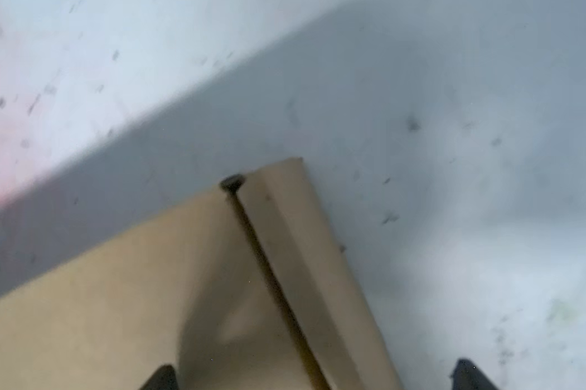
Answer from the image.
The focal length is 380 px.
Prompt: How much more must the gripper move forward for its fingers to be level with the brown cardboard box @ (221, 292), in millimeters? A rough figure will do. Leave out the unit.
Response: 8

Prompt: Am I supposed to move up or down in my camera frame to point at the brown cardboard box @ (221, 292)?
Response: up

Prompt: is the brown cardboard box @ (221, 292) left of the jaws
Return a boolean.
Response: True

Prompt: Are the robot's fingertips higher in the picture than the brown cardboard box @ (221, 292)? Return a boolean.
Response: False

